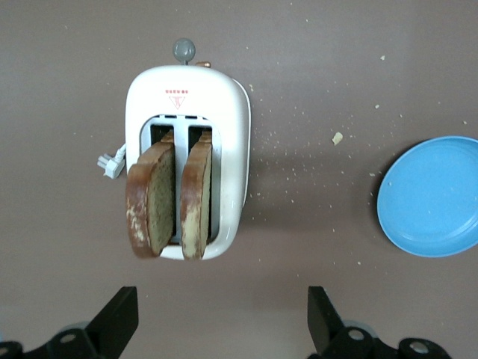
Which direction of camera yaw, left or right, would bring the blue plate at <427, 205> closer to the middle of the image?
right
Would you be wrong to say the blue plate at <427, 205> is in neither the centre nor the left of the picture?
no
